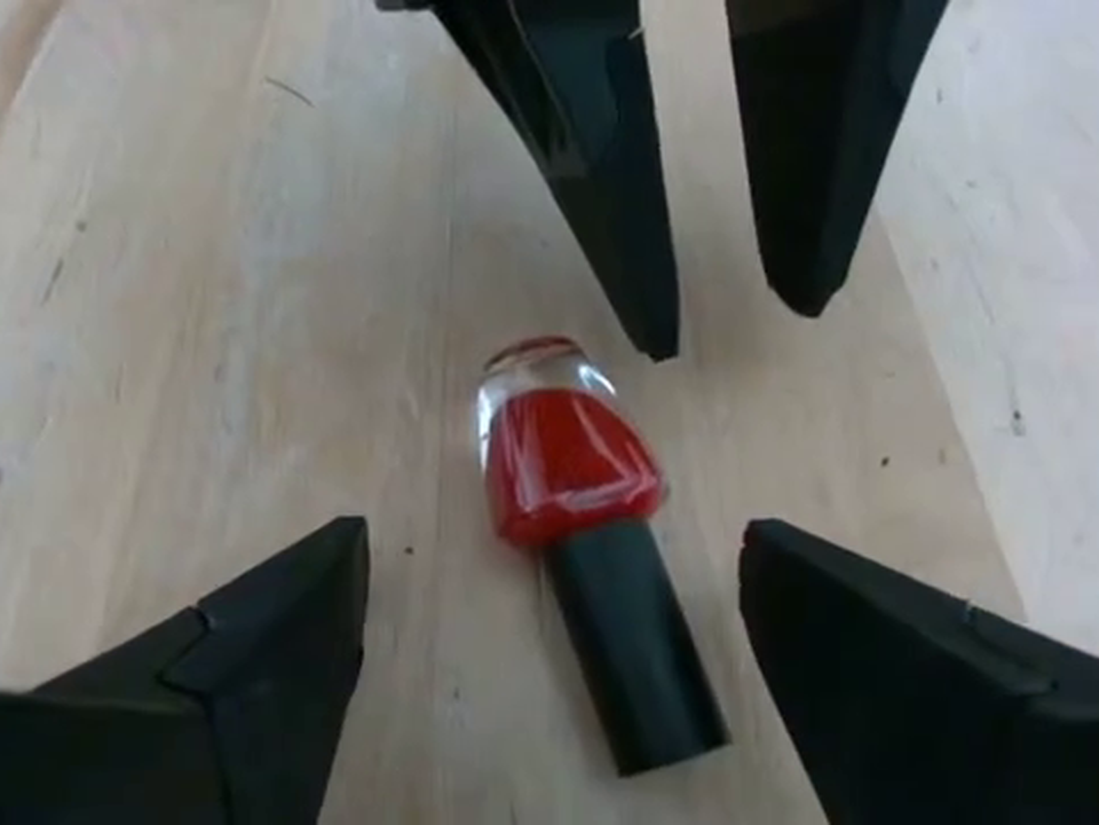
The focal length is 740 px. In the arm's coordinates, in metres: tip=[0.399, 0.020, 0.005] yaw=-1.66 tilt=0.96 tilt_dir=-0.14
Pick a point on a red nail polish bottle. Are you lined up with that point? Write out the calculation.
Red nail polish bottle: pixel (578, 516)
Where the gripper would land if it went straight down: (549, 542)
Offset right in the image ≈ 0.003 m
Offset up in the image ≈ 0.001 m
Image right, in the arm's axes = (cos(yaw), sin(yaw)) = (cos(-1.66), sin(-1.66)) = (-0.089, -0.996)
Image up, in the arm's axes = (-sin(yaw), cos(yaw)) = (0.996, -0.089)
Move = offset right × image right + offset up × image up = 0.003 × (-0.089, -0.996) + 0.001 × (0.996, -0.089) = (0.001, -0.003) m
Goal = tip + move = (0.399, 0.020) + (0.001, -0.003) = (0.400, 0.017) m
Length of the move = √(0.001² + (-0.003)²) = 0.003 m
Lined up (within 0.02 m)? 0.003 < 0.02, so yes
